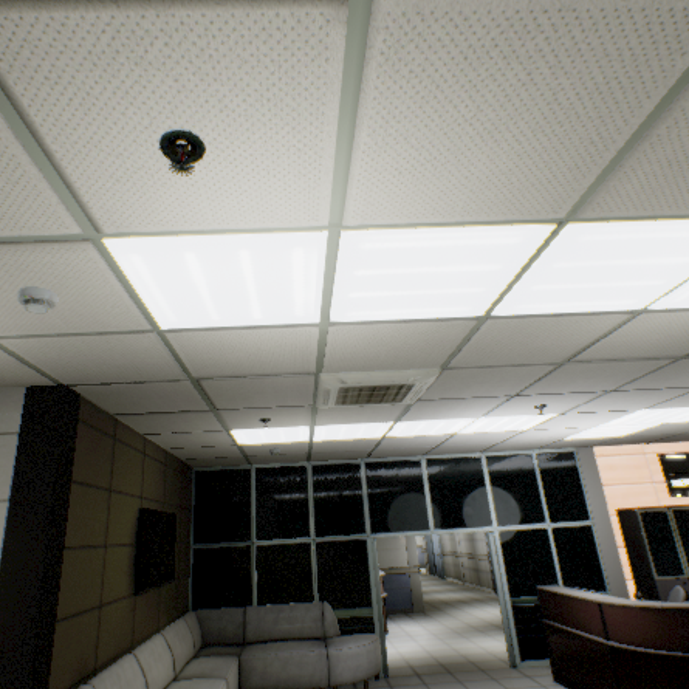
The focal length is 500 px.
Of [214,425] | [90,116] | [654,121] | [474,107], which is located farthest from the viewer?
[214,425]

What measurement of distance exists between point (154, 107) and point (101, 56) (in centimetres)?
19

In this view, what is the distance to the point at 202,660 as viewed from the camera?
6.29 metres

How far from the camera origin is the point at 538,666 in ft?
25.5

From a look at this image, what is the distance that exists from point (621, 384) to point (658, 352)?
3.43 feet

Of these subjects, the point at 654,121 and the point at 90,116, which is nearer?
the point at 90,116

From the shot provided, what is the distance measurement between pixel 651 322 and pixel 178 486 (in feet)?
21.0

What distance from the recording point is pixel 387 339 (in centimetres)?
336

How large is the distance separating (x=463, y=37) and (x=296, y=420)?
4.53 m

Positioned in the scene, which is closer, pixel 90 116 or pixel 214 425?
pixel 90 116

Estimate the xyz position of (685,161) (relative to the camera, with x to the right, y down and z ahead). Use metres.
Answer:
(1.24, -0.67, 1.91)

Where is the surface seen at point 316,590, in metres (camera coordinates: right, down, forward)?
(-0.47, 3.95, 7.88)

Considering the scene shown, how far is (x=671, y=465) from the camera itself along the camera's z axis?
9.11 m

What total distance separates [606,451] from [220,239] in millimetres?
9067

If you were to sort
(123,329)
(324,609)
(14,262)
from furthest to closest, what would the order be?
(324,609) → (123,329) → (14,262)

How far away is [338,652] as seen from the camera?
270 inches

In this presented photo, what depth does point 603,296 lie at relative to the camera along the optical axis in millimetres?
2984

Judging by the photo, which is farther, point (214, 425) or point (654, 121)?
point (214, 425)

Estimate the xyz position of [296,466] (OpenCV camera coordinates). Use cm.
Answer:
(-87, 214, 857)

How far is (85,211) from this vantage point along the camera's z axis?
1836mm

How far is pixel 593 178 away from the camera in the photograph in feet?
6.40

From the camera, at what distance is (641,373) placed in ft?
15.3

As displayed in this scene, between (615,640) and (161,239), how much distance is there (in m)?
6.45
